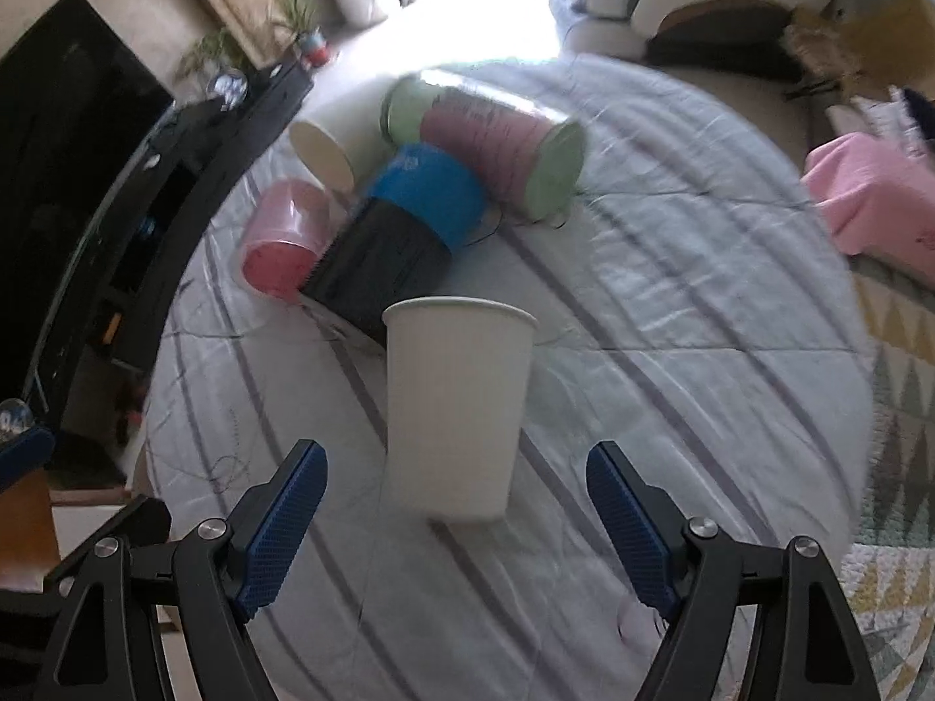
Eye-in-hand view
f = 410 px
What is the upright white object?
It is a plain white cup.

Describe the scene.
A gripper with two blue-padded fingers is over a round table with a pale striped cover. A white cup stands upright in front of it, with several cylindrical objects and cups grouped behind. A dark screen is at the left, and patterned and pink fabric is at the right.

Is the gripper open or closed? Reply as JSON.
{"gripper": "open"}

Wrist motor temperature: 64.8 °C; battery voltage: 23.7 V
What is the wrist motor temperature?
64.8 °C

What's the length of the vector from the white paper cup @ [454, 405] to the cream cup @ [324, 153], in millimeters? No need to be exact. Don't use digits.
two hundred eight millimetres

